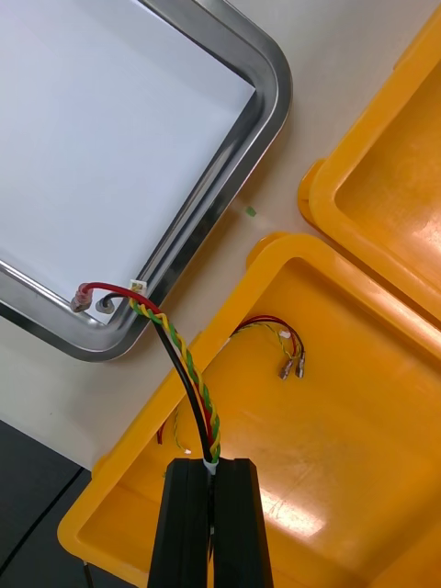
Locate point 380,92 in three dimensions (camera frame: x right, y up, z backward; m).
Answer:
(0.091, 0.109, -0.193)

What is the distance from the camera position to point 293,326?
0.298 m

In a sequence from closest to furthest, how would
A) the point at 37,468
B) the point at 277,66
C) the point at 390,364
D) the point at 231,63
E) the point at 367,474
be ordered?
1. the point at 277,66
2. the point at 231,63
3. the point at 390,364
4. the point at 367,474
5. the point at 37,468

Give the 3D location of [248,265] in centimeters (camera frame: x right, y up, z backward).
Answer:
(2.8, 2.2, -28.2)

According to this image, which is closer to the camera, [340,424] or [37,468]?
[340,424]

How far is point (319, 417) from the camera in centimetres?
32.3

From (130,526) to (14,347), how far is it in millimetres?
188

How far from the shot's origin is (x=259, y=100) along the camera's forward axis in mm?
244

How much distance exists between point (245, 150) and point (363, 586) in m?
0.452

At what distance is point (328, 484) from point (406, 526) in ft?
0.325

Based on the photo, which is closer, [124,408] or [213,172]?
[213,172]

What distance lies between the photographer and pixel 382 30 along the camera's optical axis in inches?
9.59

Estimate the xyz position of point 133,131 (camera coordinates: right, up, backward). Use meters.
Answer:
(-0.056, 0.116, -0.258)

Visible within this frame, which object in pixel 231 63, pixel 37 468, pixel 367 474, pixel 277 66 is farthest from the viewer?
pixel 37 468

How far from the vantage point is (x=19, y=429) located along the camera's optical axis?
1.086 feet

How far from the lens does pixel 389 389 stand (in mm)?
315

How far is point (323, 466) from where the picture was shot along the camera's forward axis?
13.29 inches

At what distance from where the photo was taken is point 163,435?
0.330m

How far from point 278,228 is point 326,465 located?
8.89 inches

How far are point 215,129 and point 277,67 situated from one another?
5.6 centimetres

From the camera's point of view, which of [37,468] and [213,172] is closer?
[213,172]

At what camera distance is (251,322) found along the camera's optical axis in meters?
0.295

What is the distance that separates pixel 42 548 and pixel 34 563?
0.229 ft
